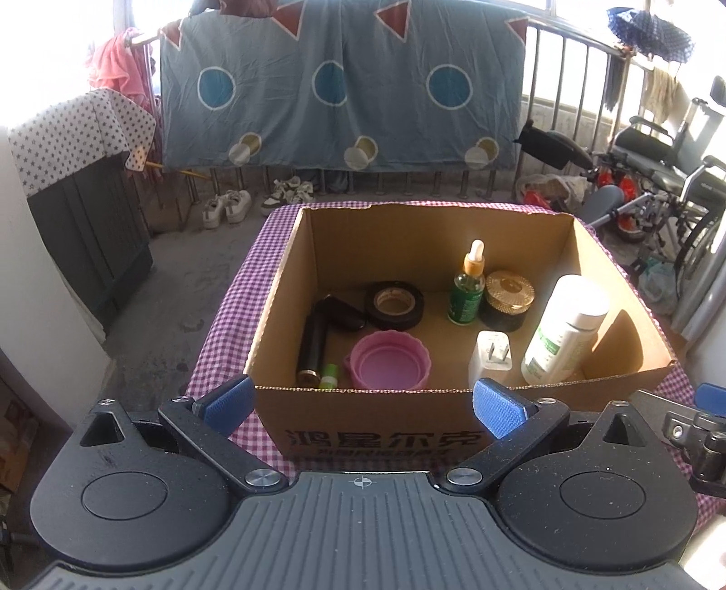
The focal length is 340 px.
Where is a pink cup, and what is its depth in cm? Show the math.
Position in the image: (389, 366)
Opposite edges: (347, 360), (430, 360)
Size in the image = 430 - 347 = 83 px
Physical size ≈ 7.1 cm
Distance from the camera = focal length · physical size / size in the image = 340 · 7.1 / 83 = 29.1 cm
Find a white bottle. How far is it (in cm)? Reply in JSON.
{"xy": [562, 331], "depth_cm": 23.1}
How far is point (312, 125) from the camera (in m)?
1.333
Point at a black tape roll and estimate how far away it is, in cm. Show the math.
Position in the image: (395, 303)
Opposite edges: (363, 306), (424, 306)
Size in the image = 424 - 363 = 61 px
Physical size ≈ 6.2 cm
Distance from the camera = focal length · physical size / size in the image = 340 · 6.2 / 61 = 34.6 cm
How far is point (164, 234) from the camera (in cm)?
137.6
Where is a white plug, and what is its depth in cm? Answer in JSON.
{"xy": [492, 358], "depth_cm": 25.5}
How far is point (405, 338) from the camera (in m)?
0.303
